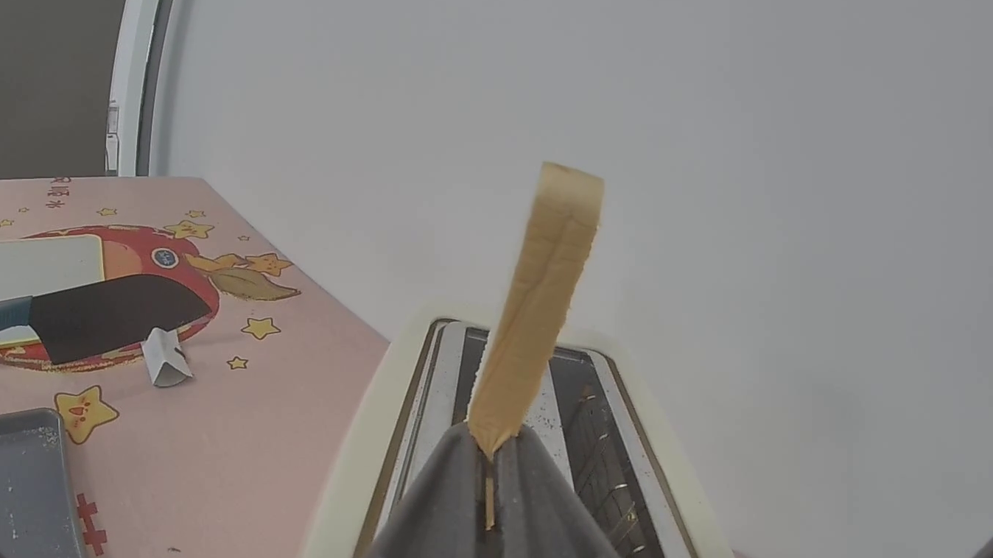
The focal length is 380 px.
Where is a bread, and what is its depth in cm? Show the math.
Location: (540, 300)
Edges: (504, 305), (563, 323)
Span in pixels = √((563 - 504)² + (323 - 305)²) = 62 px
Actual span ≈ 1.1 cm
Distance = focal length × actual span / span in pixels = 380 × 1.1 / 62 = 6.7 cm
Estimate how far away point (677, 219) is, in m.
0.248
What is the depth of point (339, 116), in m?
0.454
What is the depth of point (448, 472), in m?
0.068
